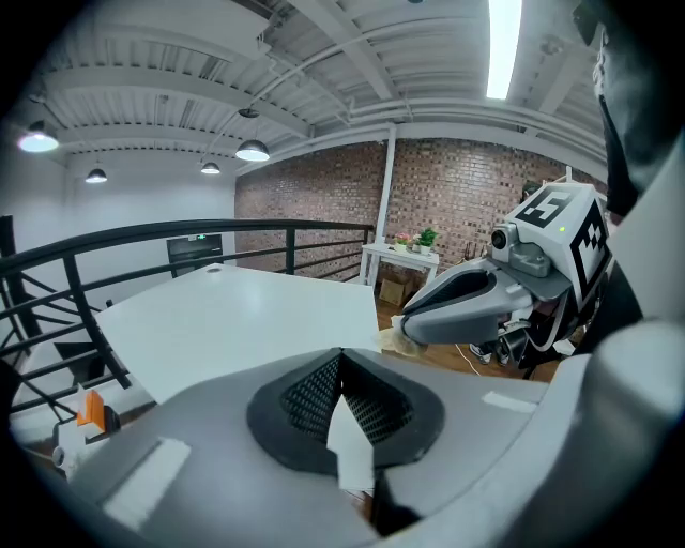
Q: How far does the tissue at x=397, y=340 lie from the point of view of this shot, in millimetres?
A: 135
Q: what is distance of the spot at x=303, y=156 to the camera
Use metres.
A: 2.986
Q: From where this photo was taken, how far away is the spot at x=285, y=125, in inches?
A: 88.1
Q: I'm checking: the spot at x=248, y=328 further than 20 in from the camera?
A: No.
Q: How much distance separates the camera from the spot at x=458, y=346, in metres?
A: 1.365
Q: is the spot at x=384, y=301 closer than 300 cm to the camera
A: Yes.
